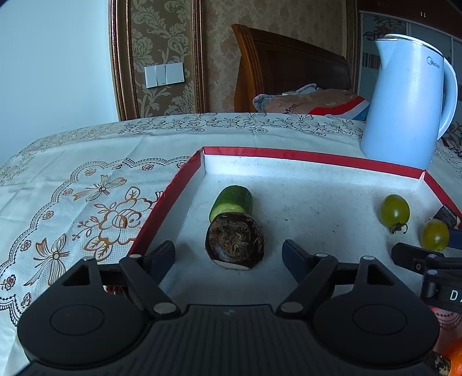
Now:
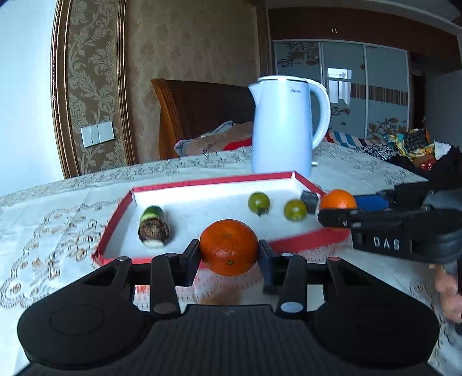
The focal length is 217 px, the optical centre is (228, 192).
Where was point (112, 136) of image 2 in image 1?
[181, 79]
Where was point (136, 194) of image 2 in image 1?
[207, 156]
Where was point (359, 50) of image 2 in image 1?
[446, 42]
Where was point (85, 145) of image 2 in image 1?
[148, 85]
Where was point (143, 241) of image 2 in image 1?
[213, 259]
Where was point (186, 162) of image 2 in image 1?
[276, 120]
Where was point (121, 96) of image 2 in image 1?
[196, 38]
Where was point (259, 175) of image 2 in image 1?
[387, 165]
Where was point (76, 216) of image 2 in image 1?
[112, 177]
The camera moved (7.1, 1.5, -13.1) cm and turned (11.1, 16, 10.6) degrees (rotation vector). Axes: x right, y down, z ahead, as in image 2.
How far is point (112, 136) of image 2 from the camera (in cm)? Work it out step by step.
Match in image 1: (181, 79)
Lens distortion: too large to triangulate
Depth ≈ 93.2 cm
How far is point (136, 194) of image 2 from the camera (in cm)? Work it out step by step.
Match in image 1: (207, 156)
Lens distortion: too large to triangulate
Depth ≈ 36.8 cm
